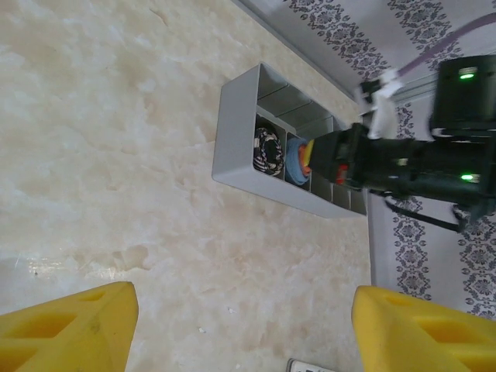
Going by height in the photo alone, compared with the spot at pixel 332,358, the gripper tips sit higher.
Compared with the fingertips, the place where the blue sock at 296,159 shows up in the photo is higher.
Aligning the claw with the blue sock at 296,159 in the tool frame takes 7.1 cm to the right and 7.7 cm down.
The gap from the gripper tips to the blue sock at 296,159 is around 34.6 cm.
